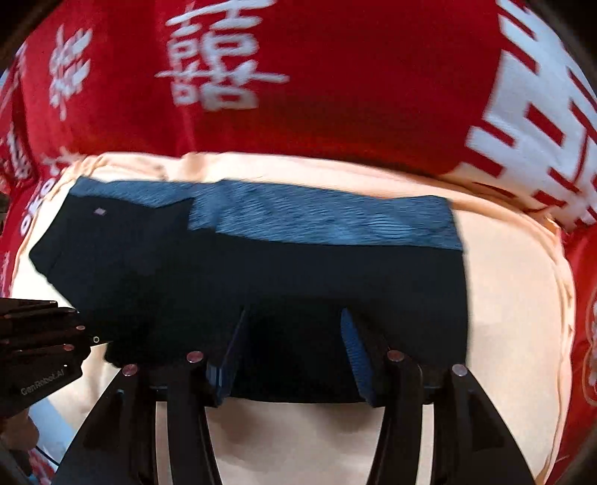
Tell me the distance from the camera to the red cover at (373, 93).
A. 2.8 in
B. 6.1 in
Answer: B
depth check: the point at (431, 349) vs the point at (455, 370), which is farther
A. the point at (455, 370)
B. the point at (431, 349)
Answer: B
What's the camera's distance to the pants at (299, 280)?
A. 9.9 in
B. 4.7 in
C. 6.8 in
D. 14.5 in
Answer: C
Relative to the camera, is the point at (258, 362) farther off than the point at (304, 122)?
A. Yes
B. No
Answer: B
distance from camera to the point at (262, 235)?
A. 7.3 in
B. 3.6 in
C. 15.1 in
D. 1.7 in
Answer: A
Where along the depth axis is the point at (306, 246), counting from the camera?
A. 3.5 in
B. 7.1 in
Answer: B
